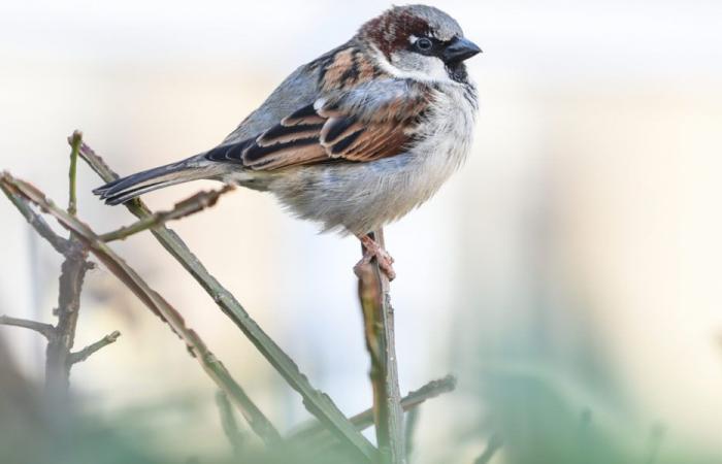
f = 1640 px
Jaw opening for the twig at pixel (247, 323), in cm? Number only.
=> 0.5
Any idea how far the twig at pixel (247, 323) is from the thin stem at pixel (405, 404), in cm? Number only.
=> 6.2
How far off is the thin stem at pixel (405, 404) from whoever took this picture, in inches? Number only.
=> 21.9
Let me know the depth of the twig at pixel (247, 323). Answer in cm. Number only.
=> 54.1
